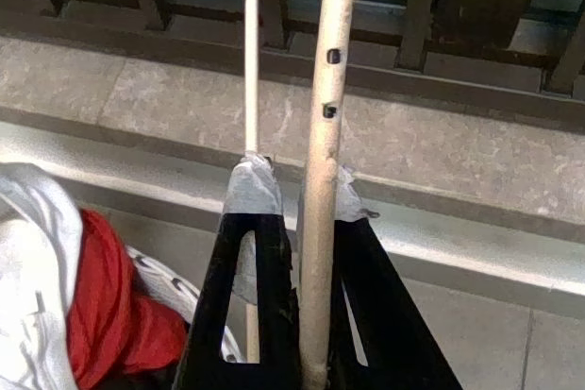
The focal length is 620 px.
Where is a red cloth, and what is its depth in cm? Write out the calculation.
Position in the image: (126, 332)
Opposite edges: (83, 230), (137, 371)
Size in the image = √((137 - 83)² + (371 - 230)²) = 151 px
Actual size ≈ 12.8 cm
Distance = focal length · actual size / size in the image = 620 · 12.8 / 151 = 52.6 cm
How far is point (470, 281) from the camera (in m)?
0.759
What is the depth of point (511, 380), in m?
0.742
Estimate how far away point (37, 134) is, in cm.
81.4
